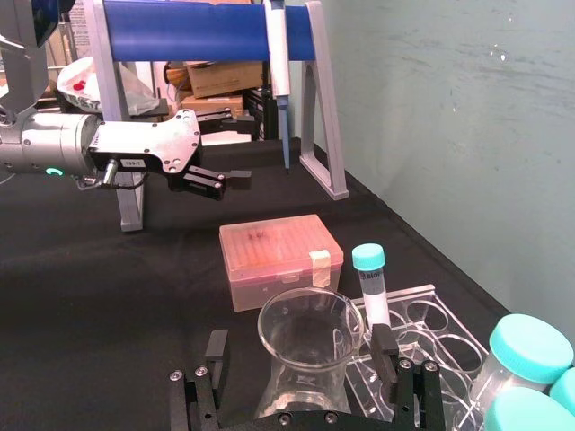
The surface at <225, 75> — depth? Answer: ~69.6 in
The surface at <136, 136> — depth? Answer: ~12.9 in
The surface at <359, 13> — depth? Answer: ~40.6 in
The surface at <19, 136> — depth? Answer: ~12.0 in
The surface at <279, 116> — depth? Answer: ~19.9 in
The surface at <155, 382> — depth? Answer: ~11.3 in
